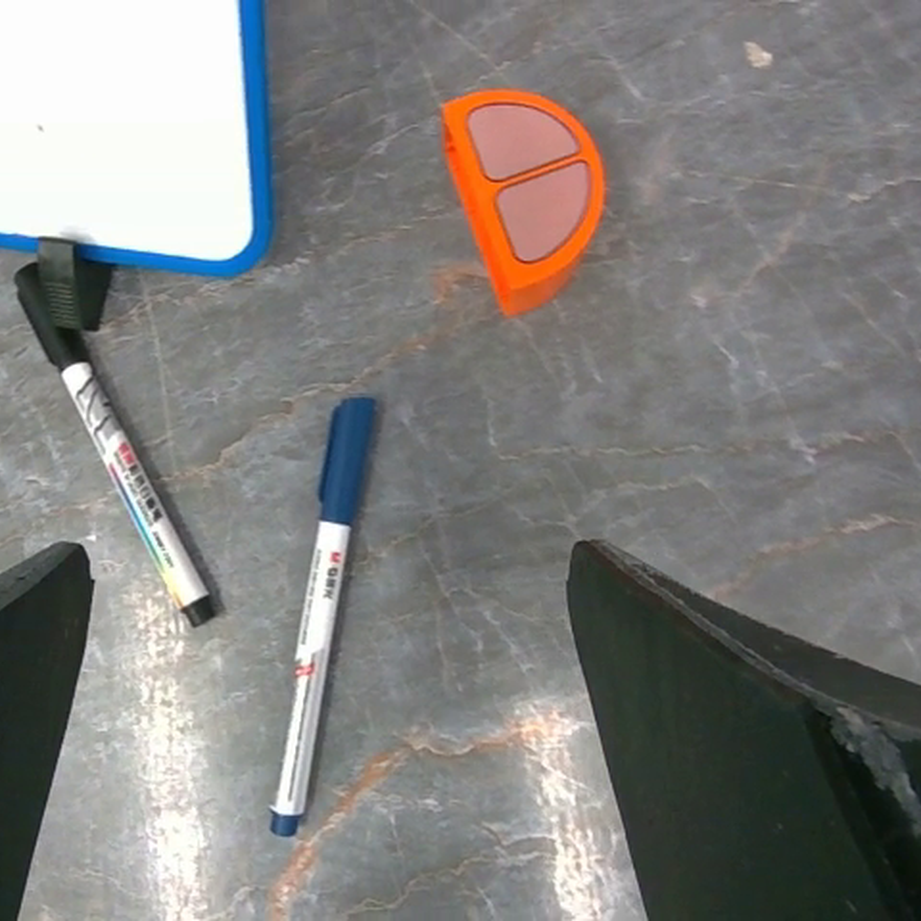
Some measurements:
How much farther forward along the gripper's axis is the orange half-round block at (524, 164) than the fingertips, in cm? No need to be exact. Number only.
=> 14
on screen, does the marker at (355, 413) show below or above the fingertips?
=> Above
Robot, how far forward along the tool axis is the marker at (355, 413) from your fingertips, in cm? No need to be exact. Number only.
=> 10
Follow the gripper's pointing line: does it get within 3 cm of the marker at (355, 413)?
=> No
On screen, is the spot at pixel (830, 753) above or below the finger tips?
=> Below
